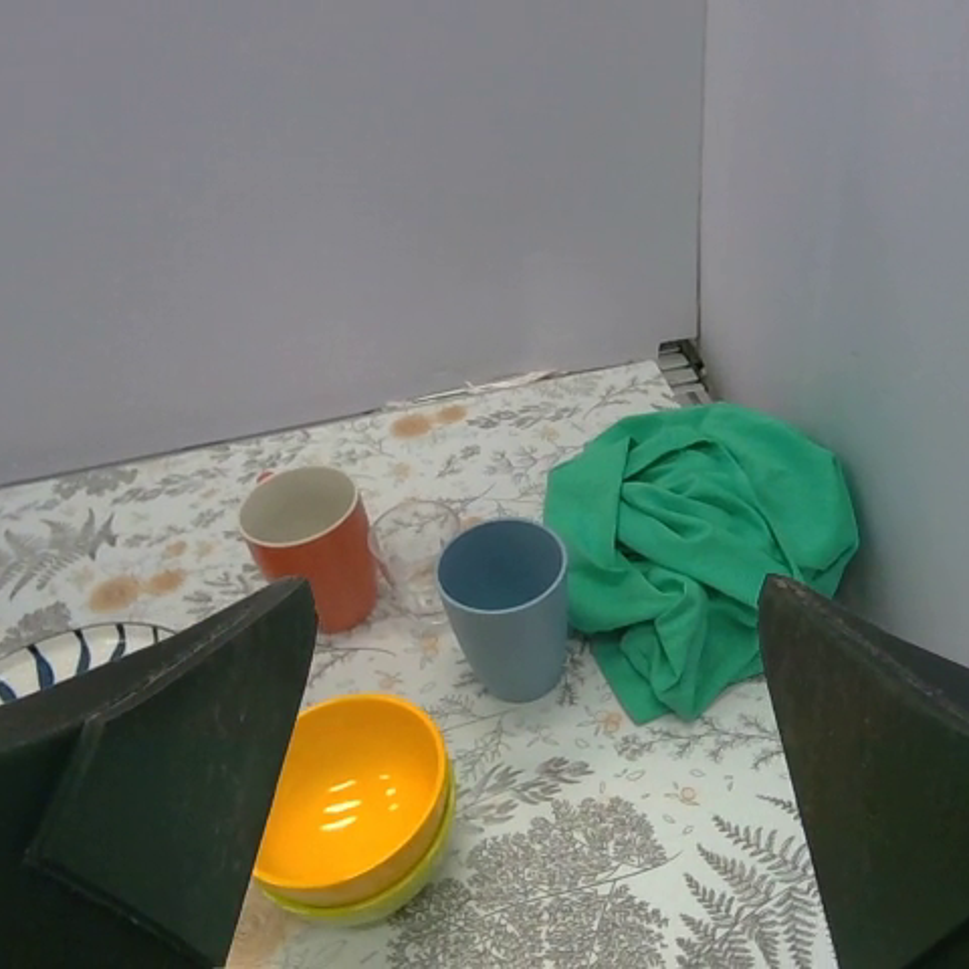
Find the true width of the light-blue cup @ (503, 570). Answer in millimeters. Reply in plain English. The light-blue cup @ (503, 570) is approximately 68 mm in width.
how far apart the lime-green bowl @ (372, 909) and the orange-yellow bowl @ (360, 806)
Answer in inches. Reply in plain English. The distance of the lime-green bowl @ (372, 909) from the orange-yellow bowl @ (360, 806) is about 3 in.
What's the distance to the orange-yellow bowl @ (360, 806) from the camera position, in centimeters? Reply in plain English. The orange-yellow bowl @ (360, 806) sits 44 cm from the camera.
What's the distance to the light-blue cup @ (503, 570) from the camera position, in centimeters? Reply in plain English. From the viewpoint of this photo, the light-blue cup @ (503, 570) is 50 cm away.
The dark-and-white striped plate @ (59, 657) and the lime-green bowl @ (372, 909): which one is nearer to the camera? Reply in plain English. Between the dark-and-white striped plate @ (59, 657) and the lime-green bowl @ (372, 909), the lens is nearest to the lime-green bowl.
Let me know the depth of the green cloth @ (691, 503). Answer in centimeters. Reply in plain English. In camera coordinates, the green cloth @ (691, 503) has a depth of 51 cm.
